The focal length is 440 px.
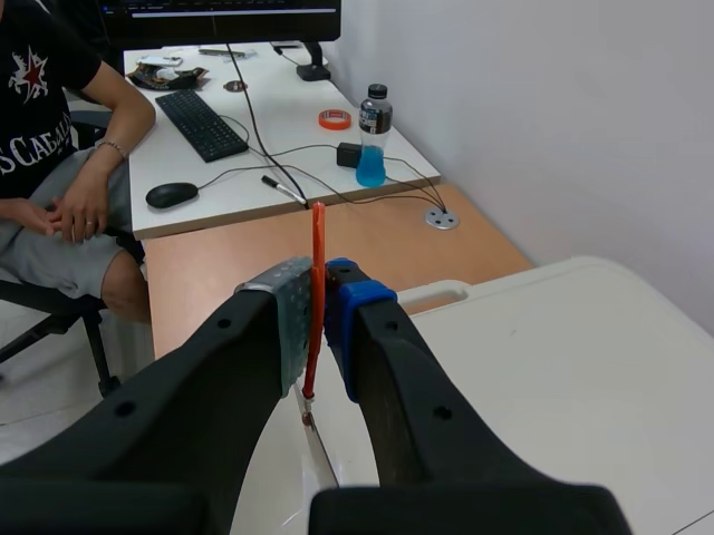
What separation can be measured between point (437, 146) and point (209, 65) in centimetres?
88.8

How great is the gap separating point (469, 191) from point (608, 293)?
1.755ft

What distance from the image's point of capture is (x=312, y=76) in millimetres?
1418

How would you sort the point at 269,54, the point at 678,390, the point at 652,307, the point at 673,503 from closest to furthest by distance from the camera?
the point at 673,503 → the point at 678,390 → the point at 652,307 → the point at 269,54

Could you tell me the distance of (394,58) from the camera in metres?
1.149

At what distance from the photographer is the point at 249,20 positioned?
3.689ft

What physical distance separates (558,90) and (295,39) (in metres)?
0.779

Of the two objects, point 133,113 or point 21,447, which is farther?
point 21,447

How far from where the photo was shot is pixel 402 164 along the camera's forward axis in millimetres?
1068

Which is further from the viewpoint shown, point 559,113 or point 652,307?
point 559,113

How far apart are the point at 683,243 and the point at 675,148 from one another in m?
0.128

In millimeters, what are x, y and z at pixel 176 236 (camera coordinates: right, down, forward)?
(-364, -54, 848)

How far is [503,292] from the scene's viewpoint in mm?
492

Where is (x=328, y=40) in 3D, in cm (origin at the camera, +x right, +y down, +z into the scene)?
(-9.9, -63.3, 122.5)

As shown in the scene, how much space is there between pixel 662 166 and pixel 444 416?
2.194 feet

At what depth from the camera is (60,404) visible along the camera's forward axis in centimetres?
138.7

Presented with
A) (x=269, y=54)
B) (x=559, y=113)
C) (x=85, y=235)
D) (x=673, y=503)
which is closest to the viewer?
(x=673, y=503)

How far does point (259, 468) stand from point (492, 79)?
0.791m

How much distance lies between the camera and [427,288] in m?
0.504

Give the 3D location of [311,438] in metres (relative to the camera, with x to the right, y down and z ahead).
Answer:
(-0.043, 0.145, 0.361)

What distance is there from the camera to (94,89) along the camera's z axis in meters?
1.033

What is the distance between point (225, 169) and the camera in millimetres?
1002

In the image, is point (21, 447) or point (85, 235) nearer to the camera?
point (85, 235)
